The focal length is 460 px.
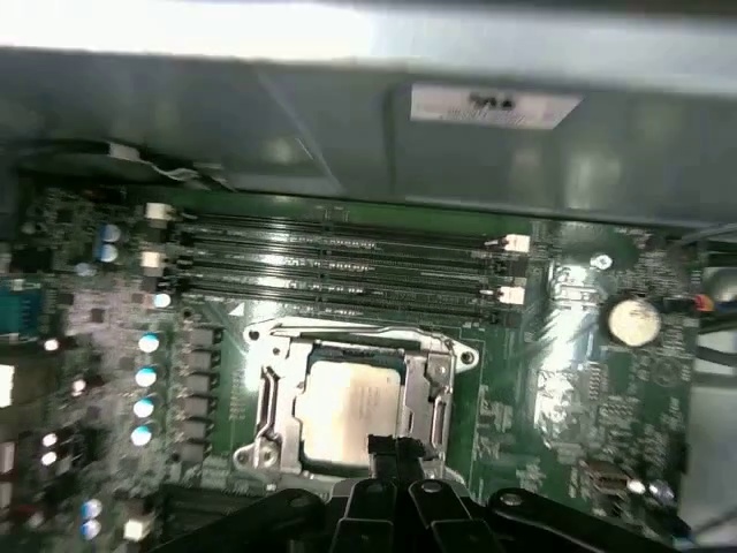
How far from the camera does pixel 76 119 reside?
13.3cm

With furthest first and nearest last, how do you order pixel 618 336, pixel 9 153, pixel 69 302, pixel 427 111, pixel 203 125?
pixel 69 302, pixel 618 336, pixel 9 153, pixel 203 125, pixel 427 111

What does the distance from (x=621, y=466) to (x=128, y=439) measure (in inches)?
8.80

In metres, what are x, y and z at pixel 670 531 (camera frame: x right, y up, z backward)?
(0.124, -0.102, -0.184)

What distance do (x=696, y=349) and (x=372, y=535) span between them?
0.178 metres

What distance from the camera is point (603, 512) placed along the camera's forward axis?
198 millimetres

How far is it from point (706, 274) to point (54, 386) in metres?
0.309

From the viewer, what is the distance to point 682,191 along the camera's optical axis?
14.0 cm

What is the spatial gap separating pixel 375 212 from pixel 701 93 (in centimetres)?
15.4

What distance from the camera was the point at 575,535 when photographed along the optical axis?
0.098 meters

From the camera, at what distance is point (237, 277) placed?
206mm

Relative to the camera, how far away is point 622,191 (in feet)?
0.486

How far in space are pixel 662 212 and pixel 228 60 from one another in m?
0.177

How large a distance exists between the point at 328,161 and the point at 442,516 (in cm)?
10.7

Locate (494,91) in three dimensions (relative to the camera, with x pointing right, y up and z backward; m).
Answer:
(0.023, 0.034, -0.082)

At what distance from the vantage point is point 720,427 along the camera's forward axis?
8.17 inches

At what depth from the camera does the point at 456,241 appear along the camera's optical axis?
0.198m

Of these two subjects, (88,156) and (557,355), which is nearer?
(88,156)

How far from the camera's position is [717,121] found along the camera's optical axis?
0.084 m

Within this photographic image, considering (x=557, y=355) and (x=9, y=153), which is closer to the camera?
(x=9, y=153)

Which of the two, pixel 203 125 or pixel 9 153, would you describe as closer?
pixel 203 125

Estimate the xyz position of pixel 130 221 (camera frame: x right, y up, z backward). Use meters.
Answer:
(-0.110, 0.028, -0.210)

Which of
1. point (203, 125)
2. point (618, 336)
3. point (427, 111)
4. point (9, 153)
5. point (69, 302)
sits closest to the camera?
point (427, 111)
